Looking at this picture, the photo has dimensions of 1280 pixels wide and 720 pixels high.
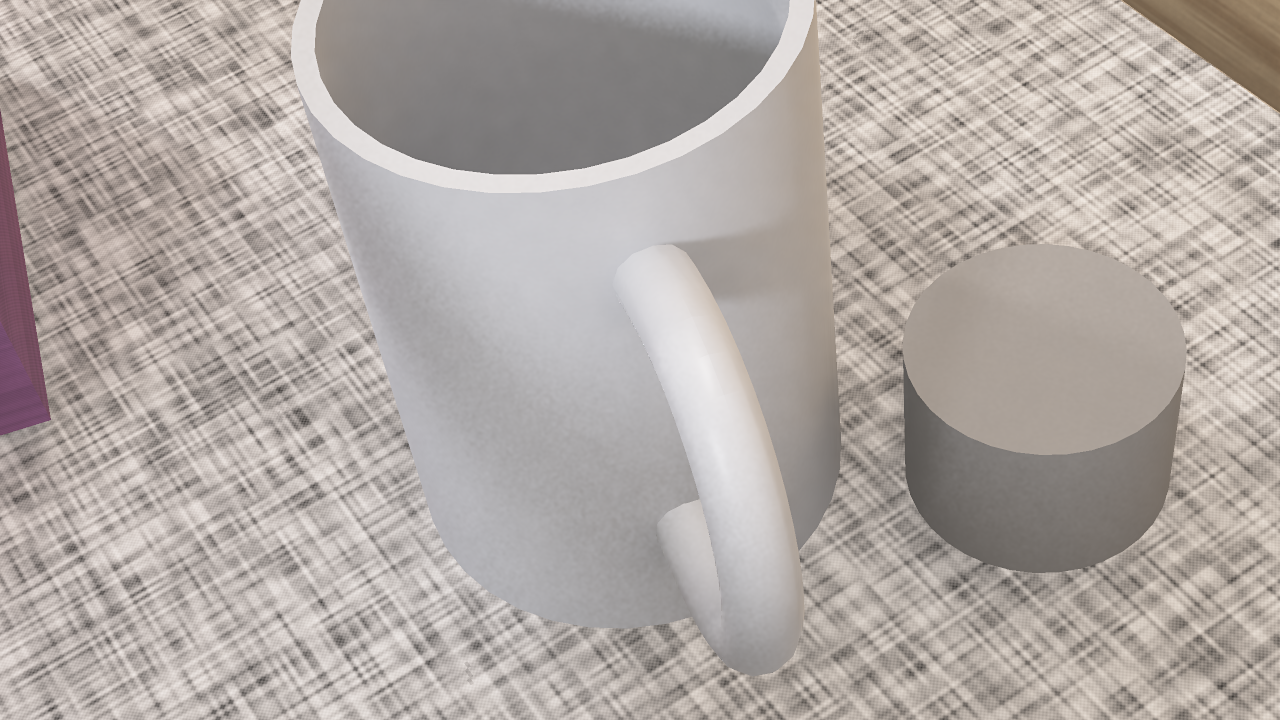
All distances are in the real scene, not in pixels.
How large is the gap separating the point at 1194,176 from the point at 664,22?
0.108m

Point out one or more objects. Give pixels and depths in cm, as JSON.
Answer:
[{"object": "cylinder", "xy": [1041, 406], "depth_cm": 28.6}]

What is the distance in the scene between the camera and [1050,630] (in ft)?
0.967

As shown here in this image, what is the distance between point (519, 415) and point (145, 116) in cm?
15.4

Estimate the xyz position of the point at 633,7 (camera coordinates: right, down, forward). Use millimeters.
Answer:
(-1, -50, 293)

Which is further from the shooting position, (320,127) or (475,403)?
(475,403)

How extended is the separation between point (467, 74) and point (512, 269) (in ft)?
0.198

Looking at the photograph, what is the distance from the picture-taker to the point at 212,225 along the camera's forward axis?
0.368 metres

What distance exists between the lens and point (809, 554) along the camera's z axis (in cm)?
30.8

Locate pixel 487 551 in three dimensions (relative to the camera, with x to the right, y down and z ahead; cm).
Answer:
(-2.2, 2.8, 30.0)

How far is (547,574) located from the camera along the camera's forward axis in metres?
0.296

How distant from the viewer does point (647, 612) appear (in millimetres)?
300

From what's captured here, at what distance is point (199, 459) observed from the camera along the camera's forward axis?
33.3 centimetres

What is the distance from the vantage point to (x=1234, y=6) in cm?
78.7

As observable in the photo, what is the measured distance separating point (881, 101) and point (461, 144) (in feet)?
0.318

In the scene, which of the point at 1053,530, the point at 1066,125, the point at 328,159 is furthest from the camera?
the point at 1066,125

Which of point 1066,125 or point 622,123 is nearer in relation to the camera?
point 622,123

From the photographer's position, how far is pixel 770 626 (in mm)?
243
